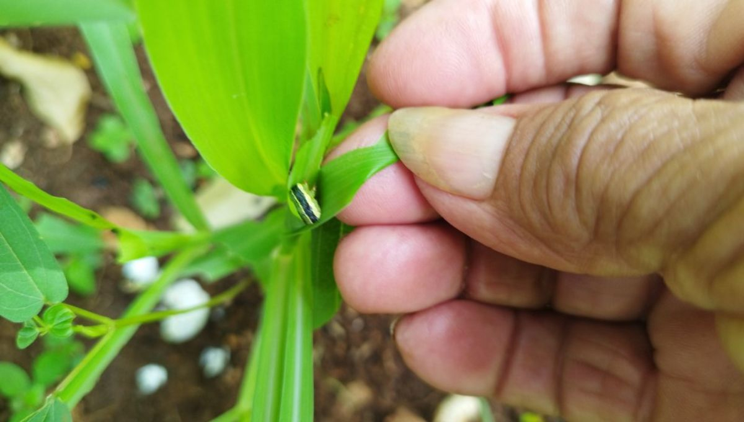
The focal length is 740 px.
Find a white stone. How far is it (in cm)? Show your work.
Location: (187, 319)
Endpoints: (176, 342), (191, 279)
Span in pixels = sqrt((191 - 176)^2 + (342 - 279)^2) = 65 px
Actual span: about 1.7 cm
Distance from the camera = focal length * actual span / span in pixels = 740 * 1.7 / 65 = 19.4 cm
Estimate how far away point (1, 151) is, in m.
0.205
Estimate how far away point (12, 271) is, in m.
0.115
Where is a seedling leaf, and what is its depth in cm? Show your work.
Location: (111, 138)
Endpoints: (101, 116), (123, 161)
Span in pixels = sqrt((123 - 101)^2 + (161 - 116)^2) = 50 px
Actual span: about 1.4 cm
Distance from the camera = focal length * actual span / span in pixels = 740 * 1.4 / 50 = 20.7 cm
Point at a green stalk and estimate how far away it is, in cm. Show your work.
Location: (139, 112)
Endpoints: (96, 22), (197, 229)
Span in pixels = sqrt((197 - 96)^2 + (229 - 22)^2) = 230 px
Actual span: about 5.0 cm
Distance from the camera = focal length * actual span / span in pixels = 740 * 5.0 / 230 = 16.1 cm
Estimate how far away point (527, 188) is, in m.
0.126
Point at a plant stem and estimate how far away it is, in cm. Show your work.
Location: (119, 336)
Endpoints: (63, 401), (193, 247)
Span in pixels = sqrt((193 - 63)^2 + (401 - 247)^2) = 202 px
Actual span: about 3.8 cm
Distance from the camera = focal length * actual span / span in pixels = 740 * 3.8 / 202 = 13.9 cm
